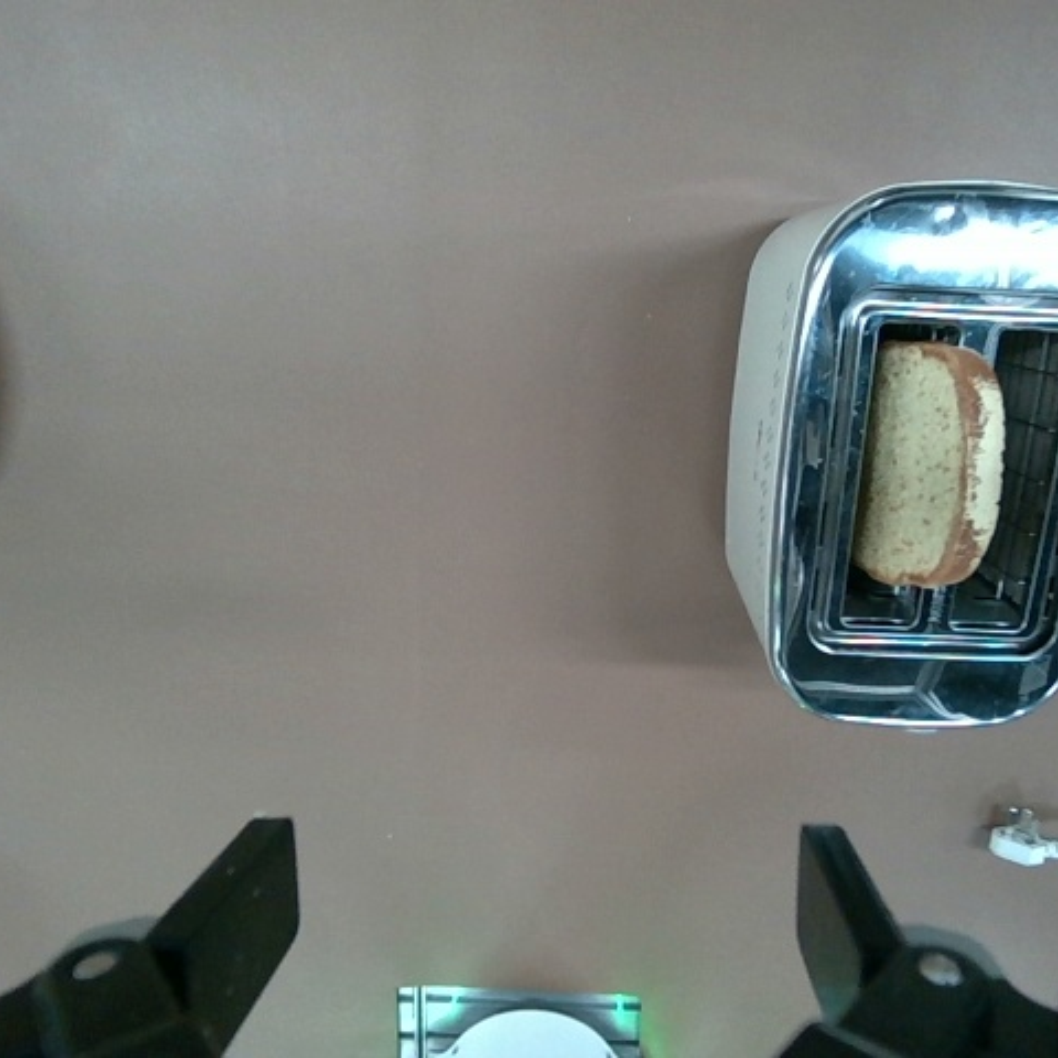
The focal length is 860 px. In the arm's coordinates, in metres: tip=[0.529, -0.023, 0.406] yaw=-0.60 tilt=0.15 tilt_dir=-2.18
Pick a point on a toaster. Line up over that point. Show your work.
Toaster: pixel (1030, 276)
Where the gripper would land: (589, 459)
Gap right in the picture ≈ 0.187 m
Gap up in the picture ≈ 0.109 m
Picture right, in the arm's axes = (cos(yaw), sin(yaw)) = (cos(-0.60), sin(-0.60)) = (0.825, -0.565)
Picture up, in the arm's axes = (-sin(yaw), cos(yaw)) = (0.565, 0.825)
Move = gap right × picture right + gap up × picture up = 0.187 × (0.825, -0.565) + 0.109 × (0.565, 0.825) = (0.216, -0.016) m
New position = tip + move = (0.529, -0.023) + (0.216, -0.016) = (0.745, -0.039) m
Distance to move = √(0.216² + (-0.016)²) = 0.217 m
Lined up before moving (within 0.02 m)? 0.217 ≥ 0.02, so no
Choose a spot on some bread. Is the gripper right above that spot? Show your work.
Bread: pixel (931, 472)
Where the gripper would land: (589, 459)
Gap right in the picture ≈ 0.144 m
Gap up in the picture ≈ 0.031 m
Picture right, in the arm's axes = (cos(yaw), sin(yaw)) = (cos(-0.60), sin(-0.60)) = (0.825, -0.565)
Picture up, in the arm's axes = (-sin(yaw), cos(yaw)) = (0.565, 0.825)
Move = gap right × picture right + gap up × picture up = 0.144 × (0.825, -0.565) + 0.031 × (0.565, 0.825) = (0.136, -0.056) m
New position = tip + move = (0.529, -0.023) + (0.136, -0.056) = (0.665, -0.079) m
Distance to move = √(0.136² + (-0.056)²) = 0.147 m
Lined up (within 0.02 m)? 0.147 ≥ 0.02, so no
